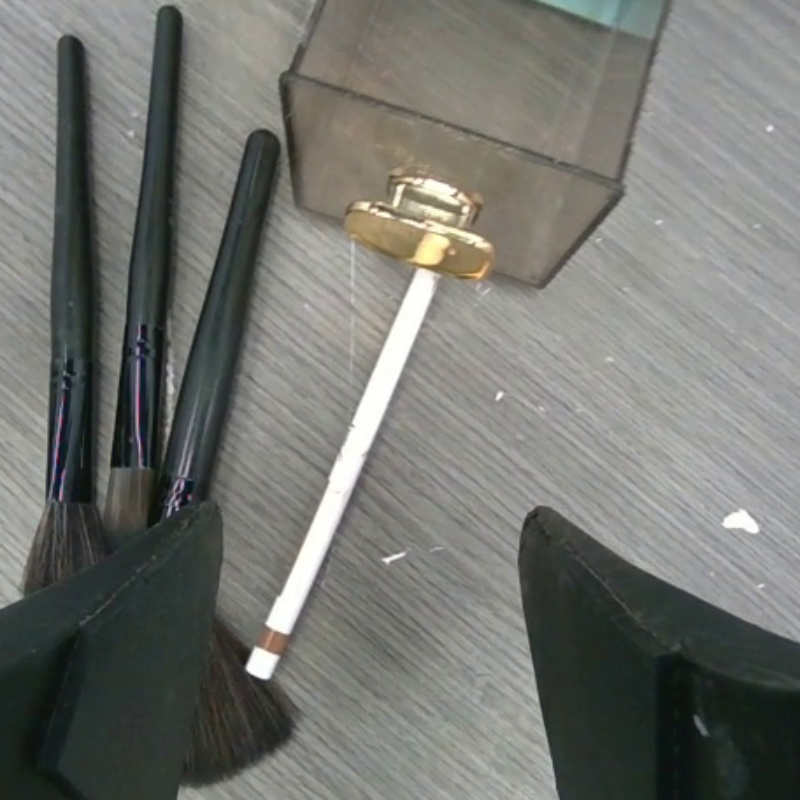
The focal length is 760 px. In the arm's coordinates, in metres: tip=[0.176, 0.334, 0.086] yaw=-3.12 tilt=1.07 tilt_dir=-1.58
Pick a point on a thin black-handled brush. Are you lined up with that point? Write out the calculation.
Thin black-handled brush: at (65, 551)
Where the gripper would land if it went straight down: (354, 541)
Gap right in the image ≈ -0.078 m
Gap up in the image ≈ -0.003 m
Image right, in the arm's axes = (cos(yaw), sin(yaw)) = (cos(-3.12), sin(-3.12)) = (-1.000, -0.022)
Image up, in the arm's axes = (-sin(yaw), cos(yaw)) = (0.022, -1.000)
Move = gap right · image right + gap up · image up = -0.078 · (-1.000, -0.022) + (-0.003) · (0.022, -1.000) = (0.078, 0.005) m
Target = tip + move = (0.176, 0.334) + (0.078, 0.005) = (0.254, 0.339) m
Length of the move = √(0.078² + 0.005²) = 0.078 m
Lined up (within 0.02 m)? 0.078 ≥ 0.02, so no
